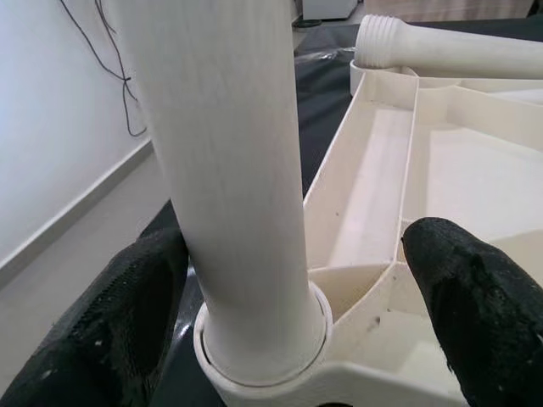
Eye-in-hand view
**Question:** Are the camera and the surface at x=500, y=346 separated by more than 40 mm?
**Answer:** yes

**Question:** Taking depth into account, what's the distance between the surface at x=214, y=200 and the surface at x=500, y=346?
**Answer:** I get 63 mm.

**Question:** what depth is the surface at x=150, y=315 at
**Answer:** I'd say 71 mm.

**Question:** Need the closer of the surface at x=214, y=200 and the surface at x=6, y=259 to the camera.
**Answer:** The surface at x=214, y=200 is closer to the camera.

**Question:** How much distance separates the camera from the surface at x=289, y=67?
**Answer:** I'd estimate 73 mm.

**Question:** So how far is the surface at x=6, y=259 from the surface at x=473, y=262?
**Answer:** Just about 1440 mm.

